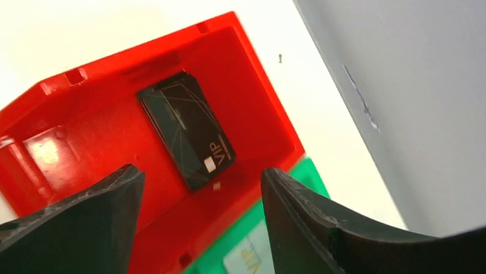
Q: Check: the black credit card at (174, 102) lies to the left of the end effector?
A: Yes.
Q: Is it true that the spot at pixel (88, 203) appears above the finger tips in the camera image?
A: No.
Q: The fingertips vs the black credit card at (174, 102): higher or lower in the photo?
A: Lower.
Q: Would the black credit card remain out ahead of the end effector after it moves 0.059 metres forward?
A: Yes.
